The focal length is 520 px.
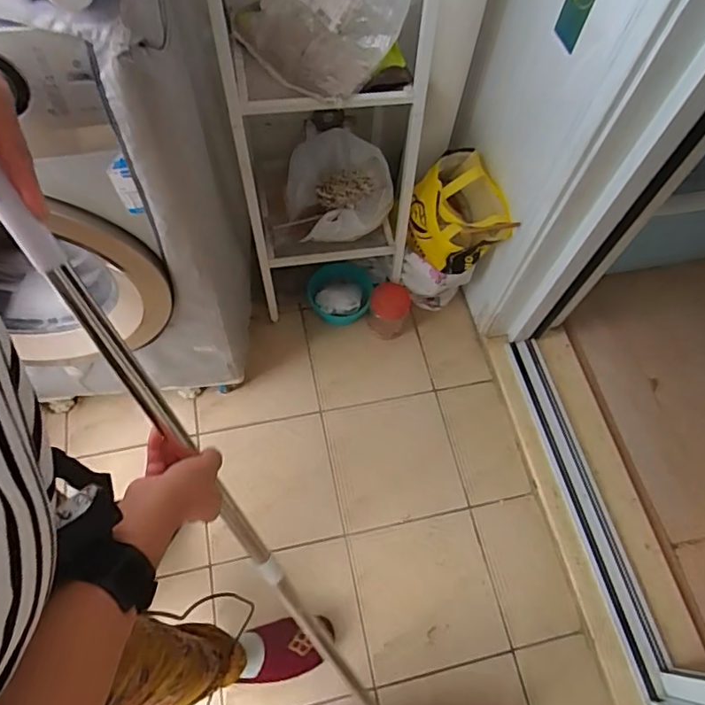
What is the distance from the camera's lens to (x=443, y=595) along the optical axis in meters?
1.155

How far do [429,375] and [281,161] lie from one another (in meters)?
0.666

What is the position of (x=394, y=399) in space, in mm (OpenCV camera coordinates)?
(110, 122, 1344)

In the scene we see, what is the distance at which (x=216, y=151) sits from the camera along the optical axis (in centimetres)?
94.3

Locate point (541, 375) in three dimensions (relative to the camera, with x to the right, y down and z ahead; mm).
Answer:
(499, 61, 1360)

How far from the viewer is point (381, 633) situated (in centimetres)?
112.0

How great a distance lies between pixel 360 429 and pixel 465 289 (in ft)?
1.518

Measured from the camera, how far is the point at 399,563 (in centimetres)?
117.9

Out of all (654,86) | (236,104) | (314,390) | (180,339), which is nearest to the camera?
(654,86)

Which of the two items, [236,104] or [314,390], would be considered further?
[314,390]

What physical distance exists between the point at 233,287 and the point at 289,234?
222 mm

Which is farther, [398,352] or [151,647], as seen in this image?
[398,352]

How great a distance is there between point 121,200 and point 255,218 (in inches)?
17.20

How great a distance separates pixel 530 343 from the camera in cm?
137.5

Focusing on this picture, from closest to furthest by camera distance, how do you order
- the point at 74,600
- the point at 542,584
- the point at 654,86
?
the point at 74,600
the point at 654,86
the point at 542,584

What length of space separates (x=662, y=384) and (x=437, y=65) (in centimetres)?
99.8

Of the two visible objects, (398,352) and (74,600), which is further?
(398,352)

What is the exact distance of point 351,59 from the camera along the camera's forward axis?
88.8 centimetres

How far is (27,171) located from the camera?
1.300 ft

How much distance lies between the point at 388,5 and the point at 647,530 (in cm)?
123.3

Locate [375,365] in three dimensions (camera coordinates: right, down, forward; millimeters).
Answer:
(62, 34, 1382)

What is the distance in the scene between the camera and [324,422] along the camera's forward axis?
1.304 m

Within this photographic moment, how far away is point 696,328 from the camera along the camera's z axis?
1.451 meters
